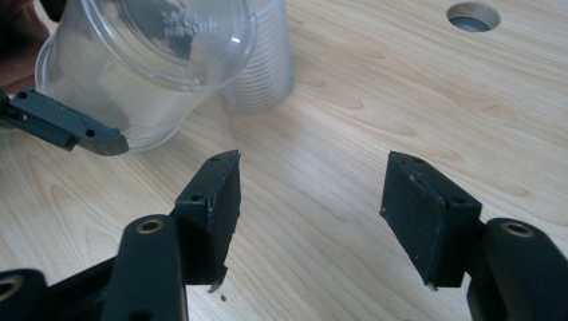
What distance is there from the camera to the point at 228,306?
0.185 meters

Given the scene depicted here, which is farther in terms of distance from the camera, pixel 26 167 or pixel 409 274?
pixel 26 167

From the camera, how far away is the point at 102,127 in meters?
0.118

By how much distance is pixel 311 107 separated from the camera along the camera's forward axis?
0.259 metres

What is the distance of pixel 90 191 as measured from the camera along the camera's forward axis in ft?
0.780

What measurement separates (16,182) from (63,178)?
0.140 feet

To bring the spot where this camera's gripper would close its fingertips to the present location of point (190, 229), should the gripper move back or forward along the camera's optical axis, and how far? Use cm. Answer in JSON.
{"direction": "back", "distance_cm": 4.1}

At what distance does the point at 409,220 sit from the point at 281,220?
13.2 cm

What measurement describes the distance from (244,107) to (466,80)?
0.199 metres

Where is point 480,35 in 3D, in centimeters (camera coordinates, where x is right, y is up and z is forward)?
(19.4, 12.3, 28.4)

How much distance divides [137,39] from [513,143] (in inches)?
10.27

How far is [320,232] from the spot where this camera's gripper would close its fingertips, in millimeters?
102

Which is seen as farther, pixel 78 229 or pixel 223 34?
pixel 78 229

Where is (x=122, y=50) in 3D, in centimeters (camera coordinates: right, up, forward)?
(-4.2, 2.9, 7.6)

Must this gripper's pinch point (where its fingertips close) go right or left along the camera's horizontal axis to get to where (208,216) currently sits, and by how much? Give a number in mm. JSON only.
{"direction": "left", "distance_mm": 27}

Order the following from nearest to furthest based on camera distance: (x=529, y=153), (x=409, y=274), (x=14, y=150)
(x=409, y=274), (x=529, y=153), (x=14, y=150)

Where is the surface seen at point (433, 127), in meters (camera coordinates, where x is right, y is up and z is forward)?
(0.122, 0.026, 0.236)

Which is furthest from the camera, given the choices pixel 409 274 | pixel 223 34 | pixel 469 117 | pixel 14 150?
pixel 14 150

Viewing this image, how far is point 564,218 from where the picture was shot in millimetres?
192

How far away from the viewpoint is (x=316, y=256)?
0.641 feet

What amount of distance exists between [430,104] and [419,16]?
122mm

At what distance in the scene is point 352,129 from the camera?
244 mm

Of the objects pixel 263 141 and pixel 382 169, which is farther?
pixel 263 141

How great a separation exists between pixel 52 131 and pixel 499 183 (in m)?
0.266

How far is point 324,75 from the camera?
0.908 ft

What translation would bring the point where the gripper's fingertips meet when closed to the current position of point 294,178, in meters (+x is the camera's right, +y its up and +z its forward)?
(-0.001, -0.008, 0.113)

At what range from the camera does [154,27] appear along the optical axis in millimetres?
79
